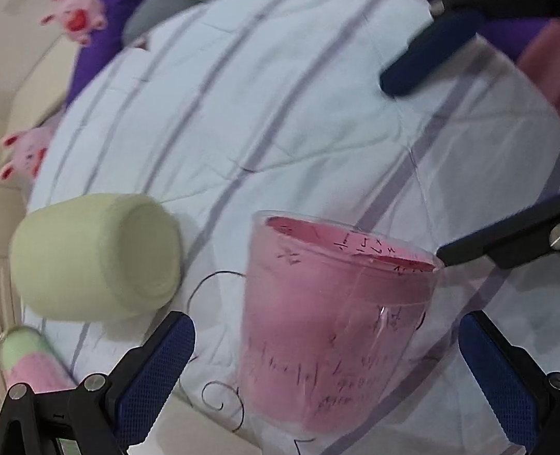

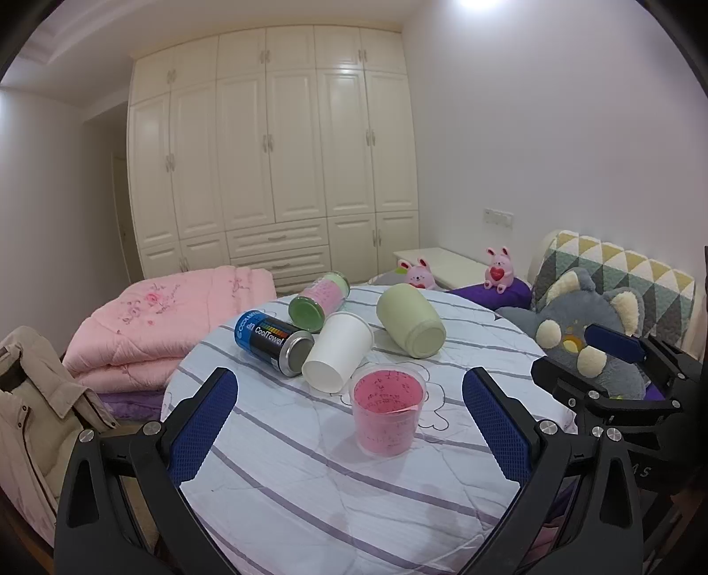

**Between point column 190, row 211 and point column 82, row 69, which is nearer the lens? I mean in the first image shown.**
The nearer one is point column 190, row 211.

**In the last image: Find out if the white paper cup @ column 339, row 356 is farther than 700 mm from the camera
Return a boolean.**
false

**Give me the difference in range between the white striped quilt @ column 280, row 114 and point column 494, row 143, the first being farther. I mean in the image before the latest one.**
About 44 mm.

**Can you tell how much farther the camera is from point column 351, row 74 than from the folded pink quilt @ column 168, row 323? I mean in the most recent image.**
834 mm farther.

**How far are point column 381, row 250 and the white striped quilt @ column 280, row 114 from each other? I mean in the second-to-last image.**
I get 85 mm.

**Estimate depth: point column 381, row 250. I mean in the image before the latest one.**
I'd say 126 mm.

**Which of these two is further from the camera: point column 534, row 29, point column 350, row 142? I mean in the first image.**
It would be point column 534, row 29.

